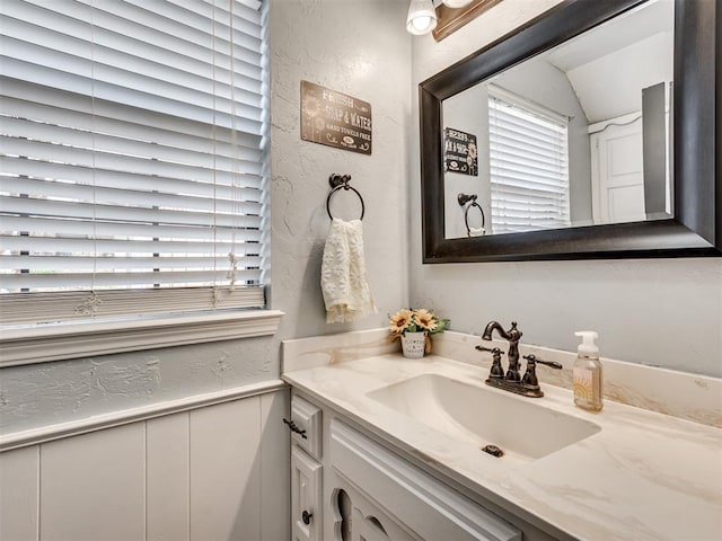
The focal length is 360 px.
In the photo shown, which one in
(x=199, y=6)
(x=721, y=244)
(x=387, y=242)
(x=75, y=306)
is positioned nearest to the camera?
(x=721, y=244)

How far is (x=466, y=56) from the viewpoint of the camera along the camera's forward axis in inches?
45.6

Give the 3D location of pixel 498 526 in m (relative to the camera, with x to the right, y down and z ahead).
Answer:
(0.19, 0.36, 0.50)

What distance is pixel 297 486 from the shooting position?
1020 millimetres

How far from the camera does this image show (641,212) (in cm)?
78

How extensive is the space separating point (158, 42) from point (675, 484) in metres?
1.38

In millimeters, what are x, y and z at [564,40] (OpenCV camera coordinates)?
(522, -591, 918)

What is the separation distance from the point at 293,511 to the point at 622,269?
42.7 inches

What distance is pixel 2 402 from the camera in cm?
73

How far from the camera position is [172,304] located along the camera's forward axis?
3.04 feet

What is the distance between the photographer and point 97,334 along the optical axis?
2.63ft

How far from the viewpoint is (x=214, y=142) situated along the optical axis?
1.00 metres

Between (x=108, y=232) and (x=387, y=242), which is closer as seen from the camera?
(x=108, y=232)

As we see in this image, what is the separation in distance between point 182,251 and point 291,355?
0.43m

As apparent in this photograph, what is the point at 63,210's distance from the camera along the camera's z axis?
0.80 metres

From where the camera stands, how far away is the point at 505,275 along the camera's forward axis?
1067 millimetres

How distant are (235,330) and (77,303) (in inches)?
14.0

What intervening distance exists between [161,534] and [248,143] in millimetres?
1057

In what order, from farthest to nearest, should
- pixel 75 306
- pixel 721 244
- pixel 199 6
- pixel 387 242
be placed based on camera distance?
pixel 387 242 → pixel 199 6 → pixel 75 306 → pixel 721 244

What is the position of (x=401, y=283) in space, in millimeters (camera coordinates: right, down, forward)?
(152, 49, 1365)

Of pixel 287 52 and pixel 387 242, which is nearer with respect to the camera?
pixel 287 52

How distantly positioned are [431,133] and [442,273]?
1.63 feet

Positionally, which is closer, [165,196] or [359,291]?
[165,196]
